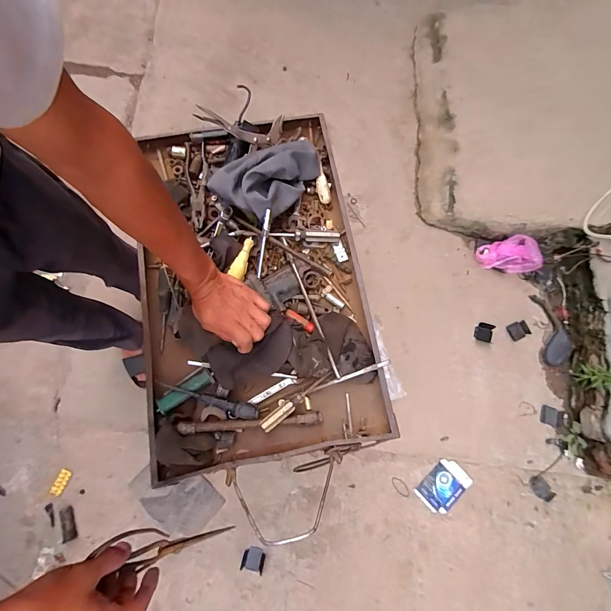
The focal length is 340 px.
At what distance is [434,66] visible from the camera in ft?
5.095

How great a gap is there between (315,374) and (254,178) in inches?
14.12

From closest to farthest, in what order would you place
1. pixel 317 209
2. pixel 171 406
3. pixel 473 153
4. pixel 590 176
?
pixel 171 406 < pixel 317 209 < pixel 590 176 < pixel 473 153

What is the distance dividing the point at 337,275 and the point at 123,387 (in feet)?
3.320

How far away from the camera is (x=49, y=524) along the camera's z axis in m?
1.147

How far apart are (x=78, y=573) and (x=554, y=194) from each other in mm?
1708

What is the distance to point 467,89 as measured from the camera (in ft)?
4.980

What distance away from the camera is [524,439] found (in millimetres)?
1258

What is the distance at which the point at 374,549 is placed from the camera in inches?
46.02

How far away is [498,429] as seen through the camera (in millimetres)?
1264

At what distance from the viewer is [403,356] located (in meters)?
1.302

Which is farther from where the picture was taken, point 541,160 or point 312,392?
point 541,160

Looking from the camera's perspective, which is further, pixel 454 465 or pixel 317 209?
pixel 454 465

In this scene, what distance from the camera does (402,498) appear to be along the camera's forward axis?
1.206m

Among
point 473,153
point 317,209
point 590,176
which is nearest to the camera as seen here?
point 317,209

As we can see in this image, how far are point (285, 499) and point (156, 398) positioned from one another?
0.858 metres

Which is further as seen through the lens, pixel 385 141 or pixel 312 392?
pixel 385 141

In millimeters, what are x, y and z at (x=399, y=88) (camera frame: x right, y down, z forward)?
(449, -1037, 1600)

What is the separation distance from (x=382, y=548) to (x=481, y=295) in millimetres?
1031

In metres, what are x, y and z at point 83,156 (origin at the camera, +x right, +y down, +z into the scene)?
(-0.212, -0.142, 0.319)

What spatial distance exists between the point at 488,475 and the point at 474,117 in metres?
1.491

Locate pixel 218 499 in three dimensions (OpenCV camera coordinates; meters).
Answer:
(-0.313, 0.701, 1.212)

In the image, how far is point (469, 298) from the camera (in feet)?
4.555
